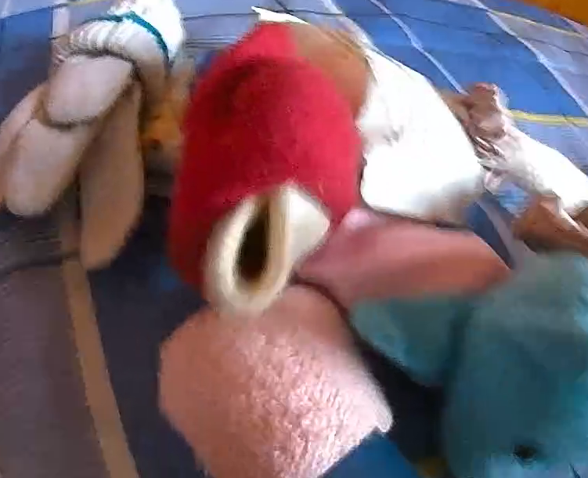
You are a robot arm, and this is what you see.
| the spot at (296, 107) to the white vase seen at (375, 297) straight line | not in the image |
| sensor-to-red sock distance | 10.8 cm |
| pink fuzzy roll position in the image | (283, 399) |
